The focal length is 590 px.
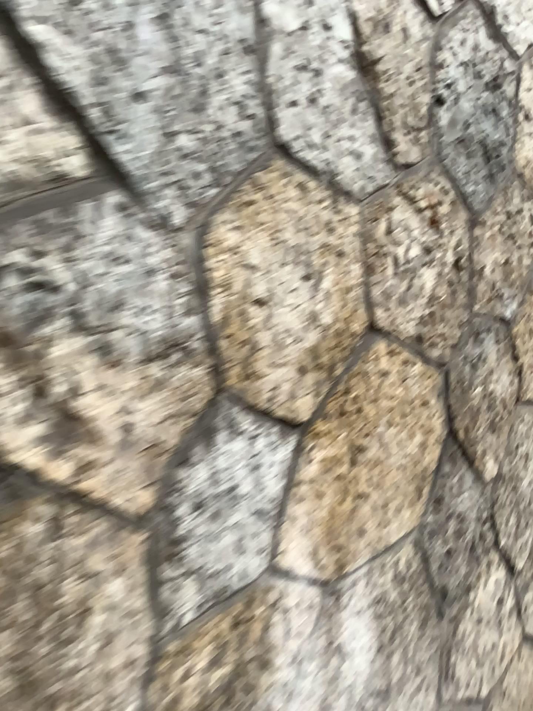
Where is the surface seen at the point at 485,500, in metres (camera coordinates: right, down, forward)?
(0.56, 0.39, 1.50)

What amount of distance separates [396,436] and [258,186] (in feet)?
1.98

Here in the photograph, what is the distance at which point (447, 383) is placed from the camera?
134 cm

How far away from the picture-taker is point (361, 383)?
1121mm

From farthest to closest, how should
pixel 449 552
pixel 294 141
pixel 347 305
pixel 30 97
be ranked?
pixel 449 552
pixel 347 305
pixel 294 141
pixel 30 97

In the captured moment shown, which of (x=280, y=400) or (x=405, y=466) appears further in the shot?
(x=405, y=466)

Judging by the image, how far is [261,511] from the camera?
96 cm

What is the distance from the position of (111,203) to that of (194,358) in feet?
0.80

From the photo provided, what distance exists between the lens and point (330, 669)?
1.12 meters

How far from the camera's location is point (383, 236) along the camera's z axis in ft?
3.72

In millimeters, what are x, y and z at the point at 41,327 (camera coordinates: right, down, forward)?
(-264, -24, 694)

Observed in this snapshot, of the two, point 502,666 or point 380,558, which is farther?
point 502,666

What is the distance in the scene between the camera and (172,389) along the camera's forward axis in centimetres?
83

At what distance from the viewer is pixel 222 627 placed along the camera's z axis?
924 millimetres

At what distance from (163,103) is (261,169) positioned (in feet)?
0.61

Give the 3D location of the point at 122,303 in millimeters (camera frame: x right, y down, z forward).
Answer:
(-185, -58, 760)

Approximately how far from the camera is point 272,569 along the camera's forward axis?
993 millimetres

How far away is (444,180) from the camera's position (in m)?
1.26

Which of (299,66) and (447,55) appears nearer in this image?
(299,66)

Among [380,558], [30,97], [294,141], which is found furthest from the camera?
[380,558]

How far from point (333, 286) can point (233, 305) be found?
0.76ft

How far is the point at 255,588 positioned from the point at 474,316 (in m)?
0.81

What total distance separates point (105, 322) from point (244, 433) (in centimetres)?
29
